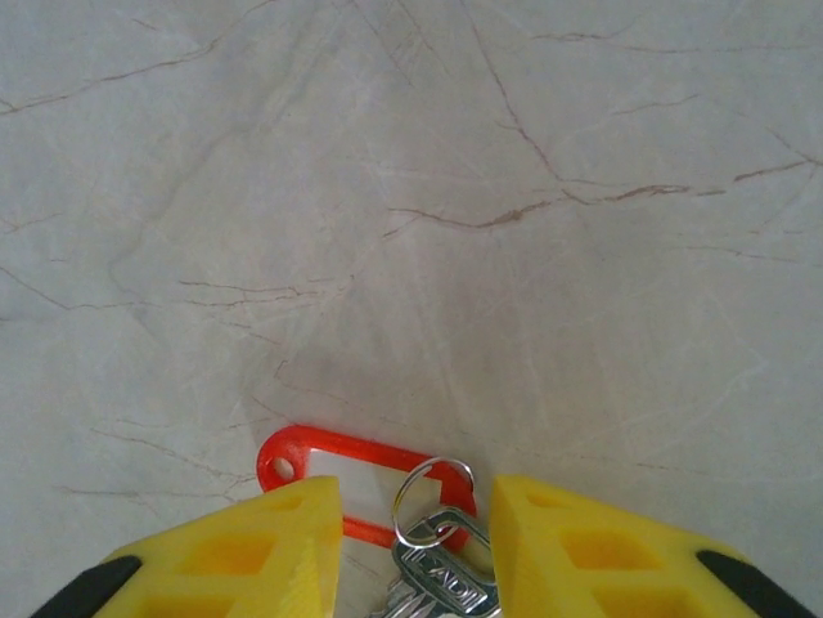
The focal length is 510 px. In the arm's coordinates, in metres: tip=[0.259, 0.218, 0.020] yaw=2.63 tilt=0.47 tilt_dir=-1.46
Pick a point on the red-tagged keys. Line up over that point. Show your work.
Red-tagged keys: pixel (436, 572)
Spot straight below the gripper: (426, 480)
Offset right in the image ≈ 0.002 m
Offset up in the image ≈ -0.018 m
Image right, in the arm's axes = (cos(yaw), sin(yaw)) = (cos(2.63), sin(2.63)) = (-0.872, 0.490)
Image up, in the arm's axes = (-sin(yaw), cos(yaw)) = (-0.490, -0.872)
Move = offset right * image right + offset up * image up = 0.002 * (-0.872, 0.490) + (-0.018) * (-0.490, -0.872) = (0.007, 0.017) m
Target = tip + move = (0.259, 0.218) + (0.007, 0.017) = (0.266, 0.235) m
Length of the move = sqrt(0.007^2 + 0.017^2) = 0.018 m
Lined up already (within 0.02 m)? 0.018 < 0.02, so yes
